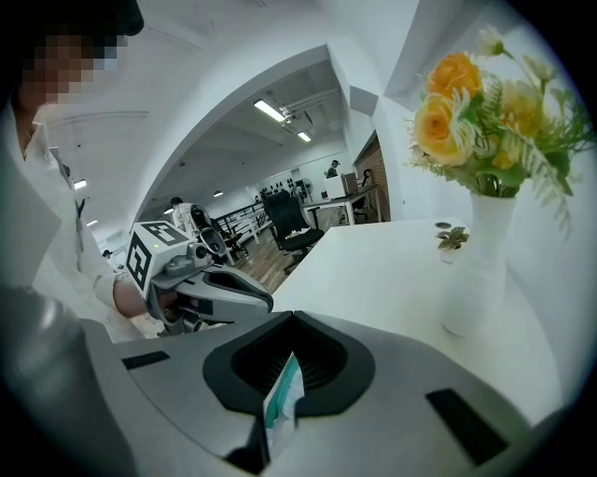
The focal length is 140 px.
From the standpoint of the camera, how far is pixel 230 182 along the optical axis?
4.152 m

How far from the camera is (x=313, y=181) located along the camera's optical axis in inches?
164.39

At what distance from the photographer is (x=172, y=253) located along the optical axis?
133 millimetres

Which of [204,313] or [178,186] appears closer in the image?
[204,313]

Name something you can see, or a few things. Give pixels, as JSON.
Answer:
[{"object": "pouch", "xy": [283, 396]}]

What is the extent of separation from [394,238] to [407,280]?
235 mm

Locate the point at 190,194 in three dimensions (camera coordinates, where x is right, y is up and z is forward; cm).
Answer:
(-318.0, 144.6, 356.4)

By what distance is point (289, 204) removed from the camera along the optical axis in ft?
6.564

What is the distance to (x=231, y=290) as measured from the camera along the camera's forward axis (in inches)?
5.56

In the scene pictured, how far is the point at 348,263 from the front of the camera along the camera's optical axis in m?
0.409

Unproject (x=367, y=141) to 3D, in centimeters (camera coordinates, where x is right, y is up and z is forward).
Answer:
(102.9, 146.2, 165.6)

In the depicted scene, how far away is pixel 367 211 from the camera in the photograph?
306.4 cm

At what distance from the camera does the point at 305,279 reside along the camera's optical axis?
0.400 m

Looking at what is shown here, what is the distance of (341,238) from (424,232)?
12.79 inches

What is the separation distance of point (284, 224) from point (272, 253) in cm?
95.3

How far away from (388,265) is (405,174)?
812 millimetres

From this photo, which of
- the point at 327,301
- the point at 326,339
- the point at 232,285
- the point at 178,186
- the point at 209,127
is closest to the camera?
the point at 326,339

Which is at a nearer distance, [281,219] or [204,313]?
[204,313]
